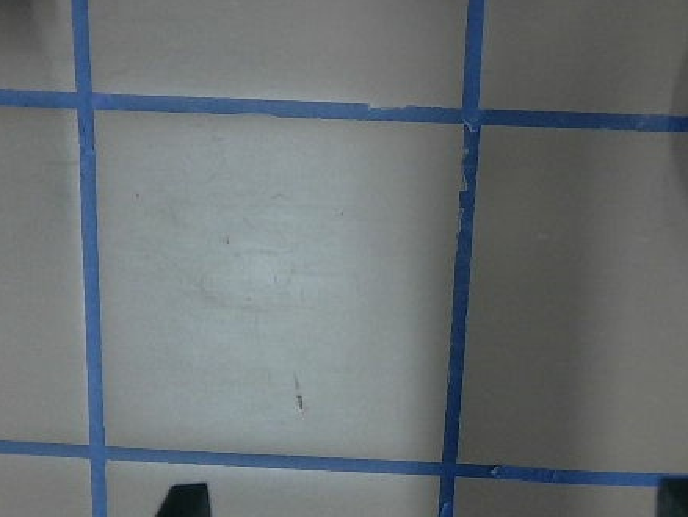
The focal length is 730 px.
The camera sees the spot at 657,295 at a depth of forty-six centimetres.
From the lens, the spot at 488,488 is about fifty centimetres away.
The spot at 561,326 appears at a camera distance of forty-seven centimetres.
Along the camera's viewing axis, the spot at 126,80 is forty-five centimetres out.
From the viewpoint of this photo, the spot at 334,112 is forty-five centimetres away.
